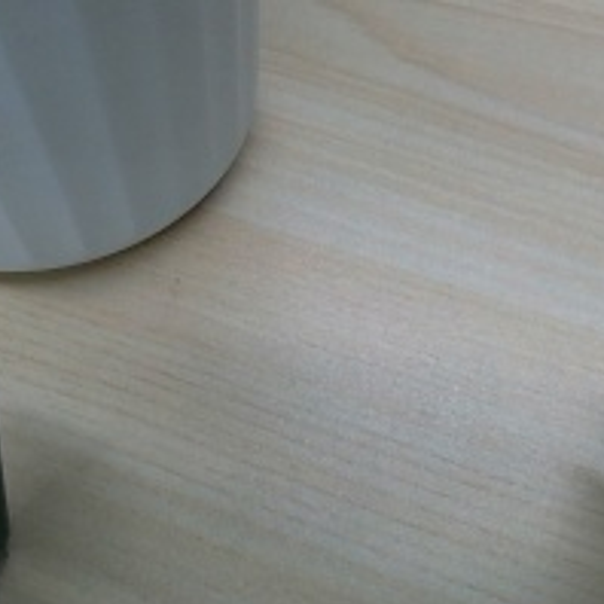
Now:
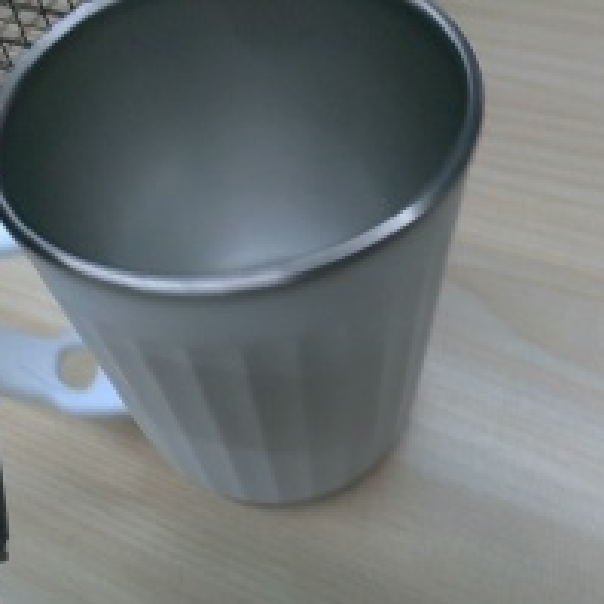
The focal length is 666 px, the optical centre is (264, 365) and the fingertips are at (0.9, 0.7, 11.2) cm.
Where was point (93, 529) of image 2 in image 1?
out of view
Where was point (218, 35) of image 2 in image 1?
out of view
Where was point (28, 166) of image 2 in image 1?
out of view
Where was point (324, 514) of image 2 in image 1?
[108, 285]
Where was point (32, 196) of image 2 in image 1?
out of view
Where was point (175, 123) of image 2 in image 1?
out of view
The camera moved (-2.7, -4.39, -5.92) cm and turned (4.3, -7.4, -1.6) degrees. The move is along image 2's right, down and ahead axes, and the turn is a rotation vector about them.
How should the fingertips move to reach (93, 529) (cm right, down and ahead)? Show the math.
In image 1: out of view, so can't triangulate
Depth ≈ 18.1 cm
Right of the camera = (x − centre x) × depth / focal length = (93 − 264) × 18.1 / 666 = -4.6 cm
Down from the camera = (y − centre y) × depth / focal length = (529 − 365) × 18.1 / 666 = 4.5 cm
From the fingertips = (right, down, depth) − fingertips = (-4.6, 4.5, 18.1) − (0.9, 0.7, 11.2) = (-5.5, 3.8, 6.9) cm
Between the fingers? no
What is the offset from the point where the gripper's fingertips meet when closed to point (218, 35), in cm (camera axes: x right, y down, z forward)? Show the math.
In image 1: out of view, so can't triangulate
Depth ≈ 14.0 cm
Right of the camera = (x − centre x) × depth / focal length = (218 − 264) × 14.0 / 666 = -1.0 cm
Down from the camera = (y − centre y) × depth / focal length = (35 − 365) × 14.0 / 666 = -6.9 cm
From the fingertips = (right, down, depth) − fingertips = (-1.0, -6.9, 14.0) − (0.9, 0.7, 11.2) = (-1.9, -7.6, 2.8) cm
Between the fingers? no
